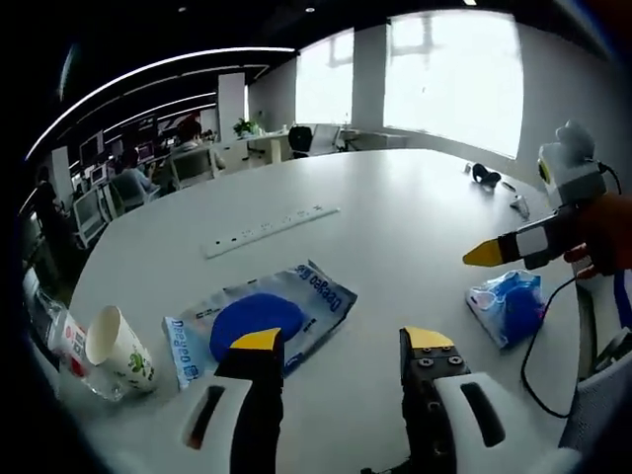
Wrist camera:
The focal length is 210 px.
**depth check: the spot at pixel (x=341, y=219) beyond the spot at pixel (x=344, y=332)? Yes or no?**
Yes

**Tell me if the spot at pixel (x=330, y=418) is beyond 24 centimetres from the camera. Yes or no?**
No

**From the camera's point of view, how much farther is the spot at pixel (x=316, y=246) than the spot at pixel (x=487, y=250)?**
About 18.2 centimetres

**Camera-to-spot at pixel (x=481, y=135) range?**
About 156.5 centimetres

**how far between the spot at pixel (x=330, y=418) and the spot at pixel (x=316, y=246)**
About 25.9 centimetres

**Distance from the spot at pixel (x=344, y=332) to the spot at pixel (x=481, y=135)?**
About 236.0 centimetres

**Please report the distance between the lens and the spot at pixel (x=185, y=169).**
About 146.4 centimetres

